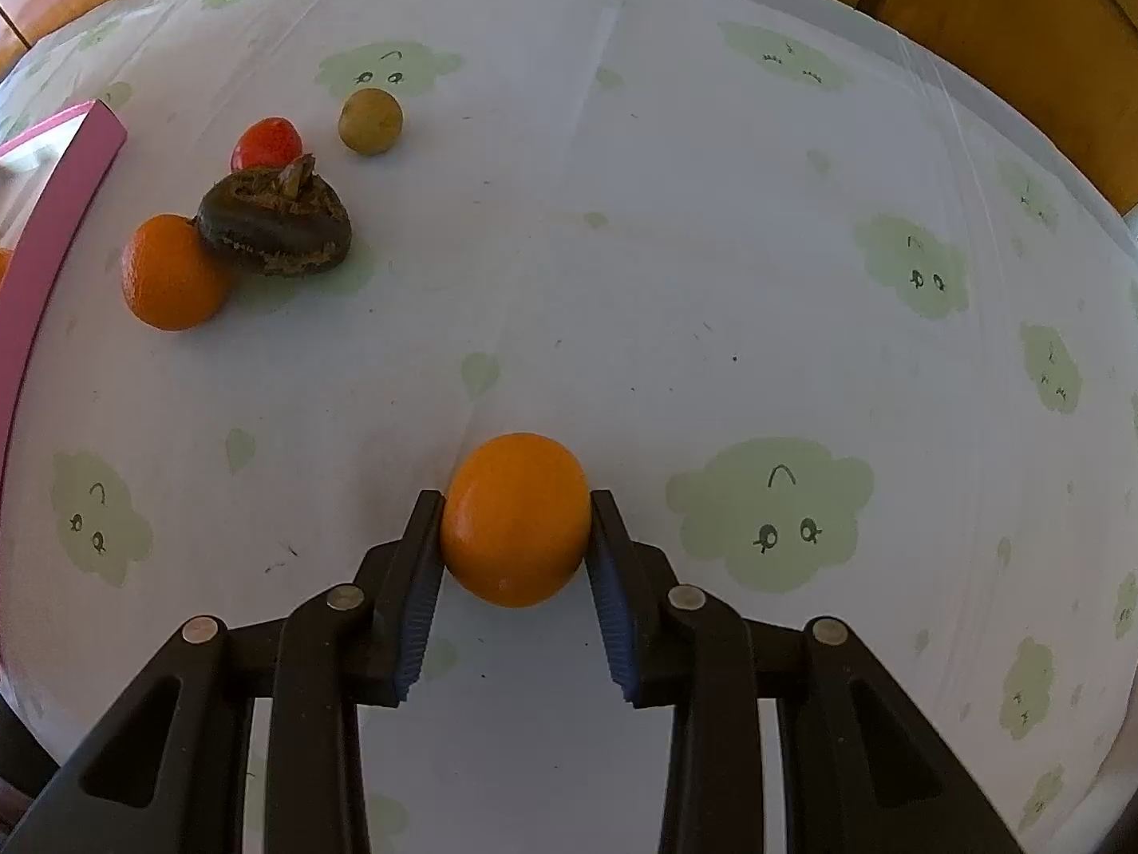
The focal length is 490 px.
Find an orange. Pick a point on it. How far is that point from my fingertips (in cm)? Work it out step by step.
Where the fingertips would meet: pixel (518, 508), depth ≈ 12.9 cm
Orange: pixel (517, 506), depth ≈ 9.6 cm
Ahead = object depth − fingertip depth = 9.6 − 12.9 = -3.3 cm
Right of the fingertips ≈ -0.1 cm
Down from the fingertips ≈ -1.0 cm
Total distance = √(ahead² + right² + down²) = √((-3.3)² + (-0.1)² + (-1.0)²) = 3.4 cm
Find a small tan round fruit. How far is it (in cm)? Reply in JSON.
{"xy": [371, 116], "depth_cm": 14.8}
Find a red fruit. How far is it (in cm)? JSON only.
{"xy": [269, 142], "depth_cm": 14.5}
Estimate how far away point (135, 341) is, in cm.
14.4
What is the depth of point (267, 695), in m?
0.062
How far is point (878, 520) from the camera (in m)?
0.116
